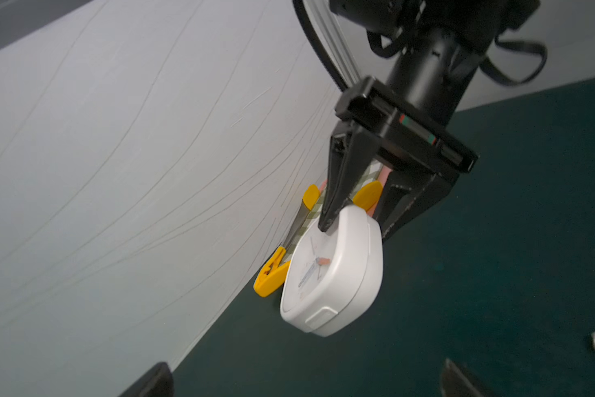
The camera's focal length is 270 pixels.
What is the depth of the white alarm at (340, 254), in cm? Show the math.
Physical size ≈ 8.1 cm
Edge pixels: (316, 333), (356, 206)
Apparent size = √((356 - 316)² + (333 - 206)²) = 133 px
Depth = focal length × physical size / apparent size = 270 × 8.1 / 133 = 16.4 cm
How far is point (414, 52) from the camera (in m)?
0.184
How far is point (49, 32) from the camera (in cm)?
44.0
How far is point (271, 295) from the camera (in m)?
0.515
